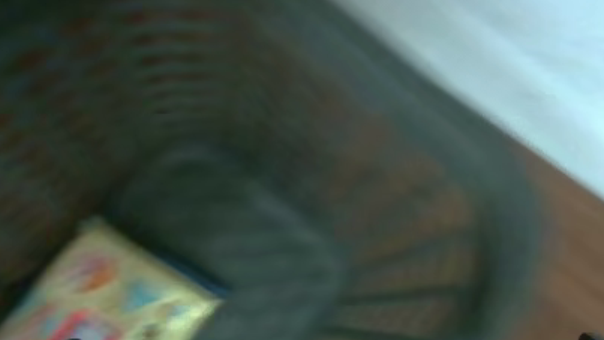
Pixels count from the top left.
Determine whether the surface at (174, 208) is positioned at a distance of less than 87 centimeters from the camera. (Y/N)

Y.

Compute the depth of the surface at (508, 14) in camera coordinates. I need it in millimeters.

It's about 469 millimeters away.

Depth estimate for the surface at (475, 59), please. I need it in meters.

Estimated at 0.54 meters.

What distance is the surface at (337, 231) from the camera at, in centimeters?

It's 44 centimeters away.

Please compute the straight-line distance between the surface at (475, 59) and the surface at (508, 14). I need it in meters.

Roughly 0.08 meters in a straight line.

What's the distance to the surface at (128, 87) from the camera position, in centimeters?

The depth is 37 centimeters.

